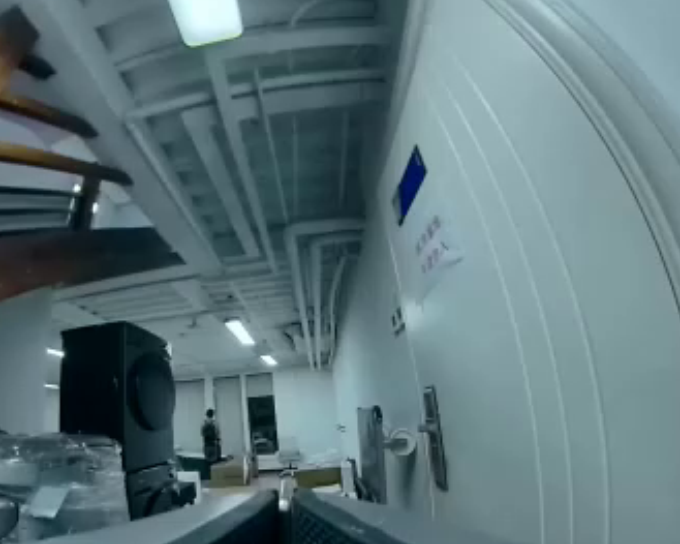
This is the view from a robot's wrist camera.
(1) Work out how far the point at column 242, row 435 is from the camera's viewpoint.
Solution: 431 centimetres
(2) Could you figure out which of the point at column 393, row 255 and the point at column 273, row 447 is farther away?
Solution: the point at column 273, row 447
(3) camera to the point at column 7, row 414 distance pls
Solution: 146 centimetres
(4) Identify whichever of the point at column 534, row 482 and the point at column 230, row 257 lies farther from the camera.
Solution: the point at column 230, row 257
